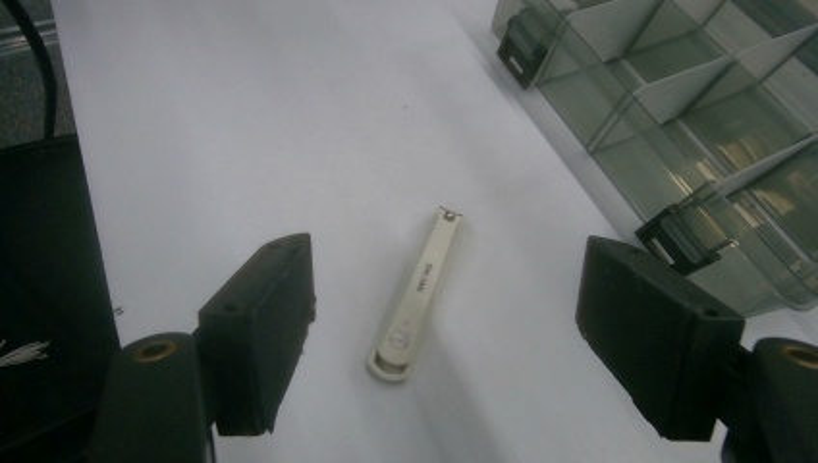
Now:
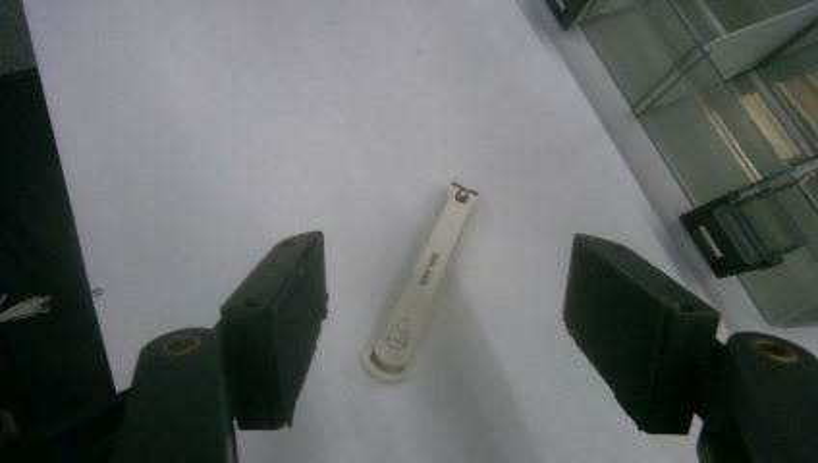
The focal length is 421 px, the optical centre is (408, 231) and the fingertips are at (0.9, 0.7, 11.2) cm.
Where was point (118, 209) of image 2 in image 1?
[141, 236]
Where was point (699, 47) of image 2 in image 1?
[629, 93]
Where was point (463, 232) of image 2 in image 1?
[452, 247]
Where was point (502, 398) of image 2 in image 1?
[499, 395]
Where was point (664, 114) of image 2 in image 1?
[613, 152]
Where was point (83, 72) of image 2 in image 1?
[115, 124]
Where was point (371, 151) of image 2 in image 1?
[367, 185]
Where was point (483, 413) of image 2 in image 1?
[482, 410]
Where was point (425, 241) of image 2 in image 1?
[419, 255]
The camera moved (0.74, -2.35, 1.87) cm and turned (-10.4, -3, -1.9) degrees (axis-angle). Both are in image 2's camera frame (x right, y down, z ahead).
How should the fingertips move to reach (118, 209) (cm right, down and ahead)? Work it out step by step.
Match in image 1: (141, 236)
Lens distortion: small
Corrected for the turn = (141, 236) rotated by (10.4, 3, 1.9) degrees = (168, 151)
Parallax in y = 151 - 209 = -58 px
Pixels from centre = 151 - 231 = -80 px
Depth = (focal length × move down - pixels from centre × move ahead) / parallax = (421 × (-2.35) - (-80) × 1.87) / (-58) = (-989.35 - (-149.6)) / (-58) = -839.75 / (-58) = 14.5 cm
Right of the camera = (x - centre x) × depth / focal length = (118 - 408) × 14.5 / 421 = -10.0 cm
Down from the camera = (y - centre y) × depth / focal length = (209 - 231) × 14.5 / 421 = -0.8 cm
Offset = (right, down, depth) - fingertips = (-10.0, -0.8, 14.5) - (0.9, 0.7, 11.2) = (-10.9, -1.5, 3.3) cm
Would the fingertips close on that exact spot? no
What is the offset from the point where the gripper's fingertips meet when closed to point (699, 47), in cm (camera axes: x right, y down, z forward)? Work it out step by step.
Match in image 1: (629, 93)
Lens distortion: small
Corrected for the turn = (629, 93) rotated by (10.4, 3, 1.9) degrees = (684, 5)
Parallax in y = 5 - 47 = -42 px
Pixels from centre = 5 - 231 = -226 px
Depth = (focal length × move down - pixels from centre × move ahead) / parallax = (421 × (-2.35) - (-226) × 1.87) / (-42) = (-989.35 - (-422.62)) / (-42) = -566.73 / (-42) = 13.5 cm
Right of the camera = (x - centre x) × depth / focal length = (699 - 408) × 13.5 / 421 = 9.3 cm
Down from the camera = (y - centre y) × depth / focal length = (47 - 231) × 13.5 / 421 = -5.9 cm
Offset = (right, down, depth) - fingertips = (9.3, -5.9, 13.5) - (0.9, 0.7, 11.2) = (8.4, -6.6, 2.3) cm
Would the fingertips close on that exact spot? no
